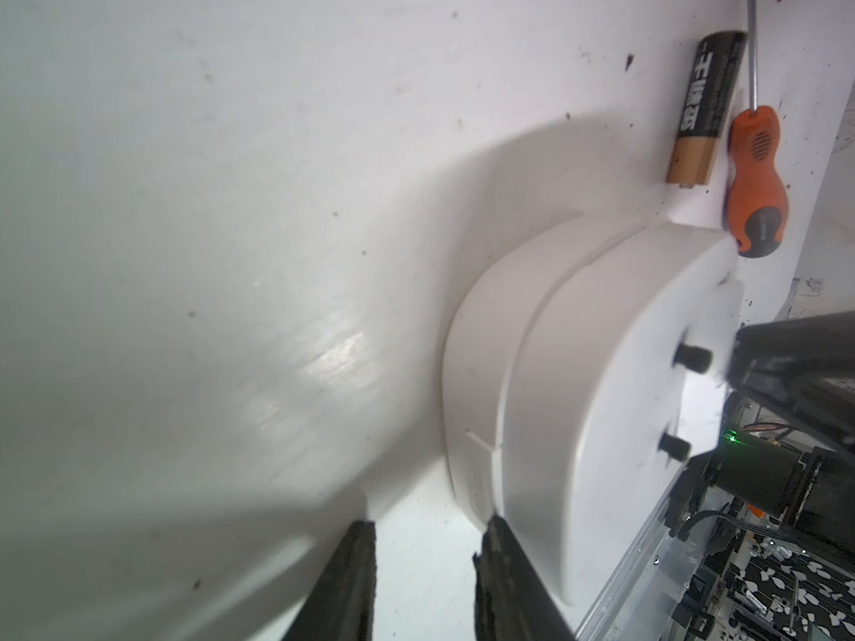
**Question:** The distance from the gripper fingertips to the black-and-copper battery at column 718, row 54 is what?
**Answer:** It's 17.7 centimetres.

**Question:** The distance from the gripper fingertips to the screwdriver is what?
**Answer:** It's 23.1 centimetres.

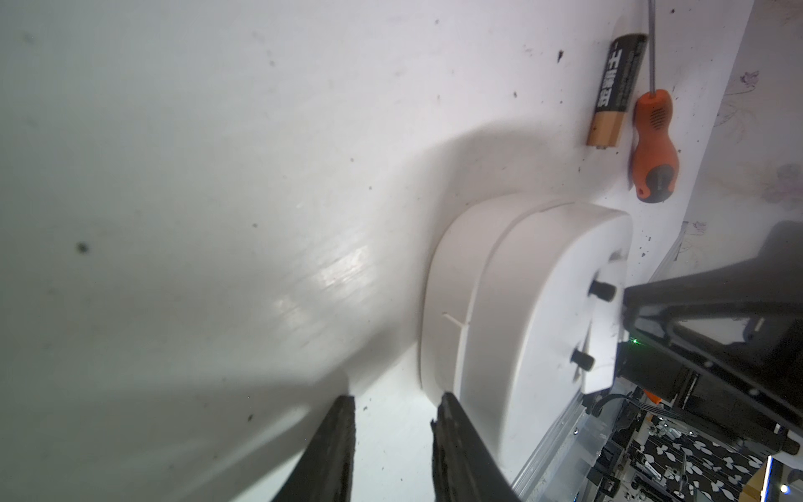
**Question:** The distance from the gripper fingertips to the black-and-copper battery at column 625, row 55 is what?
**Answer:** It's 18.1 centimetres.

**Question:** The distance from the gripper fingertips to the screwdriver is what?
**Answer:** It's 23.7 centimetres.

